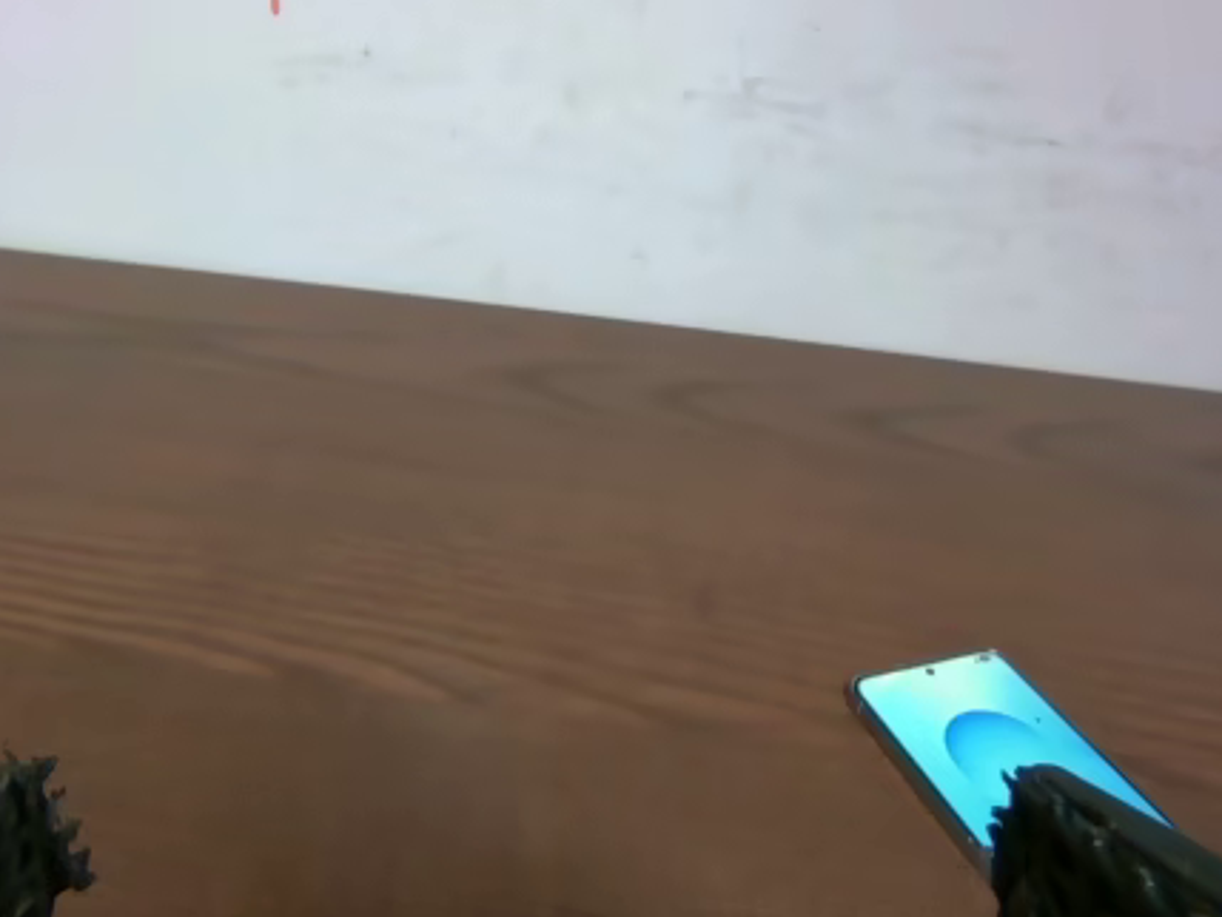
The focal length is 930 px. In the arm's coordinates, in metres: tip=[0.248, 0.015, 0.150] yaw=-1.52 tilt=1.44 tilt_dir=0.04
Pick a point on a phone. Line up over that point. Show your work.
Phone: at (961, 721)
Where the gripper would land: below the image
Error right in the image: about 0.175 m
Error up in the image: about 0.167 m
Image right, in the arm's axes = (cos(yaw), sin(yaw)) = (cos(-1.52), sin(-1.52)) = (0.051, -0.999)
Image up, in the arm's axes = (-sin(yaw), cos(yaw)) = (0.999, 0.051)
Move = error right * image right + error up * image up = 0.175 * (0.051, -0.999) + 0.167 * (0.999, 0.051) = (0.176, -0.166) m
New position = tip + move = (0.248, 0.015) + (0.176, -0.166) = (0.424, -0.151) m
Distance to move = sqrt(0.176^2 + (-0.166)^2) = 0.242 m
Lined up before moving (within 0.02 m)? 0.242 >= 0.02, so no
